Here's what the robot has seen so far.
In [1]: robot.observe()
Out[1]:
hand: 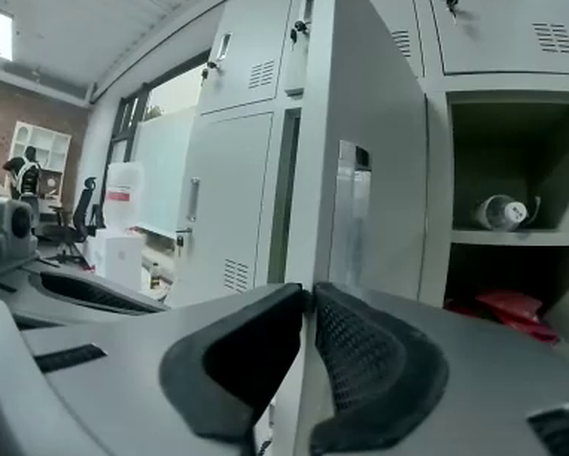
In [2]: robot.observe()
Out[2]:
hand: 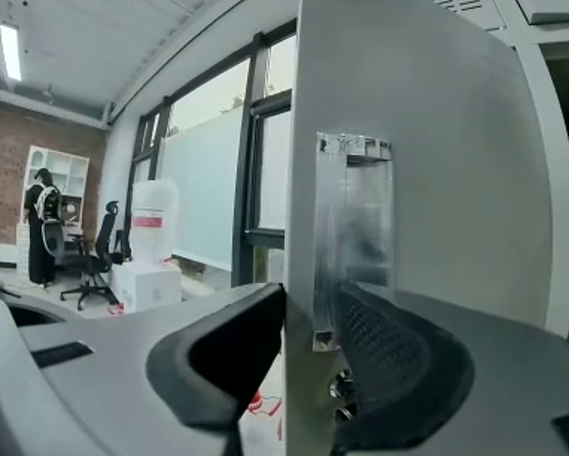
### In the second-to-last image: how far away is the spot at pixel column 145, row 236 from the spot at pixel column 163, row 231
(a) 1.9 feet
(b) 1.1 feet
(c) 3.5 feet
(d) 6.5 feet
(a) 1.9 feet

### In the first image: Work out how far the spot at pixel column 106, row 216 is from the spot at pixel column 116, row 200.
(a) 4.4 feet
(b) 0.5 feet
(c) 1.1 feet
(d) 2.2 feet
(b) 0.5 feet

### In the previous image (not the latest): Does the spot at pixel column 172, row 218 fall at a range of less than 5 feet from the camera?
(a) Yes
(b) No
(b) No

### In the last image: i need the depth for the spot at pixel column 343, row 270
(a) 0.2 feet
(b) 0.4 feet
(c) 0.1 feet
(b) 0.4 feet

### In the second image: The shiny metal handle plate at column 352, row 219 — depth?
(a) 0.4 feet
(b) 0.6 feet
(a) 0.4 feet

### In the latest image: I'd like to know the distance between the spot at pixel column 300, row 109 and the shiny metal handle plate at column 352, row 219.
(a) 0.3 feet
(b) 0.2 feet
(b) 0.2 feet

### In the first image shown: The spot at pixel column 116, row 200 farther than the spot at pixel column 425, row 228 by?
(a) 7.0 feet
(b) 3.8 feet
(b) 3.8 feet

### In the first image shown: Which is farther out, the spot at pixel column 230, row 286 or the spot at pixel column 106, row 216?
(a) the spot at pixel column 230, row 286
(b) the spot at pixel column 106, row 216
(b) the spot at pixel column 106, row 216

